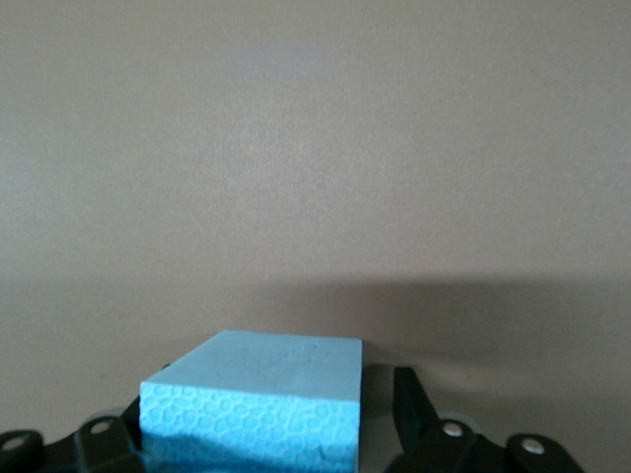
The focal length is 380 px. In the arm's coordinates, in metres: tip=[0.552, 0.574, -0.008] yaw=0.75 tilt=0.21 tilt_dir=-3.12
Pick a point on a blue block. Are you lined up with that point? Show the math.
Blue block: at (261, 399)
Where the gripper would land: (292, 376)
Offset right in the image ≈ 0.005 m (as if seen from straight overhead; perspective puts the point's pixel left of the landing spot)
Offset up in the image ≈ 0.016 m (as if seen from straight overhead; perspective puts the point's pixel below the landing spot)
Image right, in the arm's axes = (cos(yaw), sin(yaw)) = (cos(0.75), sin(0.75)) = (0.732, 0.682)
Image up, in the arm's axes = (-sin(yaw), cos(yaw)) = (-0.682, 0.732)
Move = offset right × image right + offset up × image up = 0.005 × (0.732, 0.682) + 0.016 × (-0.682, 0.732) = (-0.007, 0.015) m
New position = tip + move = (0.552, 0.574) + (-0.007, 0.015) = (0.545, 0.589) m
Length of the move = √((-0.007)² + 0.015²) = 0.017 m
Lined up (within 0.02 m)? 0.017 < 0.02, so yes
